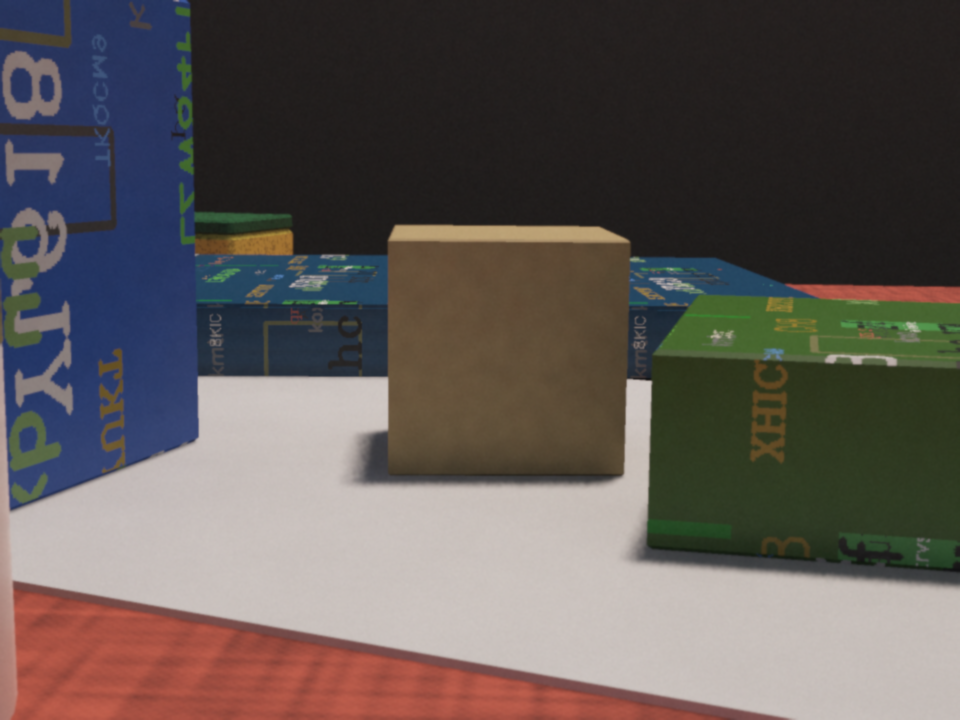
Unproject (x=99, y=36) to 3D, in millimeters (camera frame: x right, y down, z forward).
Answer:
(-67, -57, 240)

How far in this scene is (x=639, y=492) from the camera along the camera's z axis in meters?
0.242

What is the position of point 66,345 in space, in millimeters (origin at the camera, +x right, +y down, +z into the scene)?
(-71, -3, 236)

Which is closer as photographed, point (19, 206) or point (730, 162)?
point (19, 206)

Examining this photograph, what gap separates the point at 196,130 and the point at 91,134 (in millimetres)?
646

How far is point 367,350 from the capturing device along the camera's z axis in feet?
1.182

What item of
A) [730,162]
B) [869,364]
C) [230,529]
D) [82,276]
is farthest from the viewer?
[730,162]

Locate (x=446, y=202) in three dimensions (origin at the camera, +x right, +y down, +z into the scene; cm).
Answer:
(-2.1, -10.0, 86.3)

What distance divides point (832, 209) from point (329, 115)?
1.049 ft

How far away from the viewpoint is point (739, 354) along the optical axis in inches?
7.86

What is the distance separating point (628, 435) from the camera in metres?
0.290

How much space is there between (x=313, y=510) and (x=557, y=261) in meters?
0.063

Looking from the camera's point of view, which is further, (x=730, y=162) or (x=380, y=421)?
(x=730, y=162)

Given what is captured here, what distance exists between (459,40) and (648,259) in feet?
1.222

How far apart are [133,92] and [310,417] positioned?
0.087 meters

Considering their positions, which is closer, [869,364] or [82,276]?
[869,364]

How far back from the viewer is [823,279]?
85.4cm

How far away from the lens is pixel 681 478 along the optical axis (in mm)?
204

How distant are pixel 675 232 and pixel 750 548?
2.187ft

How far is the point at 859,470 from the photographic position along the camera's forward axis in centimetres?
19.7

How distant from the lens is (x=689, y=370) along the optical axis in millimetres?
201

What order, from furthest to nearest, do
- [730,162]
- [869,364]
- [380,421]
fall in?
[730,162] > [380,421] > [869,364]

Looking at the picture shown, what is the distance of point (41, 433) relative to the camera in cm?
23.1
